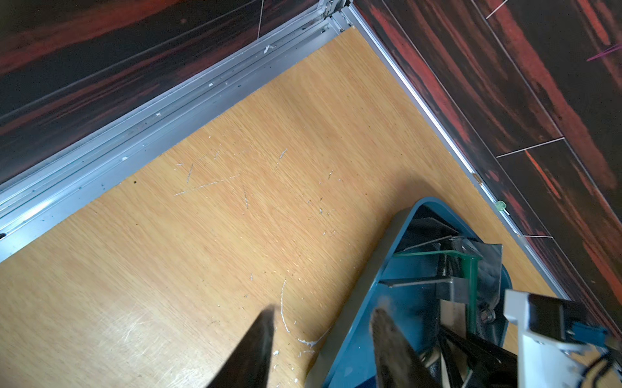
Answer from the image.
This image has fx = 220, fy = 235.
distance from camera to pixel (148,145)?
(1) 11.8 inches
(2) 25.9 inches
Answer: 1
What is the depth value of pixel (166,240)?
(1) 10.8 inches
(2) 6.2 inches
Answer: 1
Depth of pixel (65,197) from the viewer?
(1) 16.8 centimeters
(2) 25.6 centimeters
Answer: 2
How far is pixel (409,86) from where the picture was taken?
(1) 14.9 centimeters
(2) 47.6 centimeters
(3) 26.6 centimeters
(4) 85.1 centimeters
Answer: 2
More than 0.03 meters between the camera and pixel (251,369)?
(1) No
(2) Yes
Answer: 2
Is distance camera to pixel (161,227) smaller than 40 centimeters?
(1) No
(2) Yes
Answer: 2
